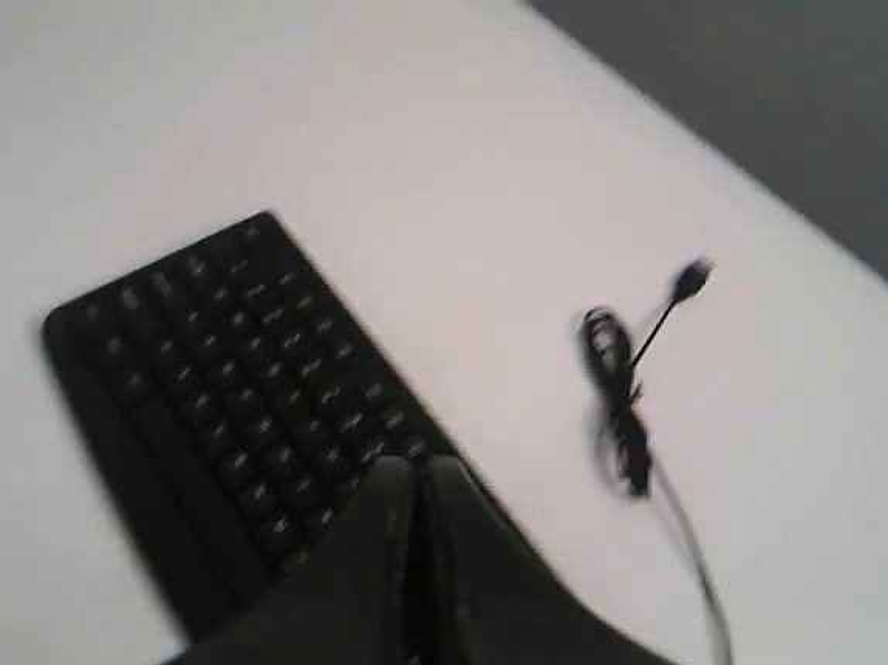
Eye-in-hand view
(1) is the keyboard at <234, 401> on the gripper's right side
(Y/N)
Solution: N
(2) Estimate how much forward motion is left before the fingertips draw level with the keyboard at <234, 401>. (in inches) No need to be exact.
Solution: 10
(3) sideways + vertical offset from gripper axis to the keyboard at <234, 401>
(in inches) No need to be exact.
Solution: left by 3 / down by 4
